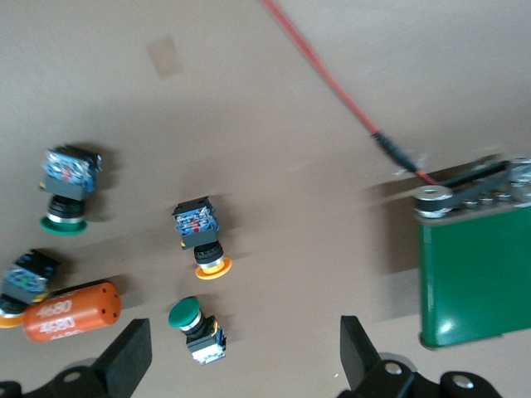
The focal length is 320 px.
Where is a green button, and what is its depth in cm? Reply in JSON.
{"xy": [185, 311], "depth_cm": 35.8}
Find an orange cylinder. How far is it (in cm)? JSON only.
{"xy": [93, 307], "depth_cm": 32.7}
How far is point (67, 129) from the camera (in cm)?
29.2
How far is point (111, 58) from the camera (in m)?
0.270
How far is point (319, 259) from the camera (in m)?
0.365
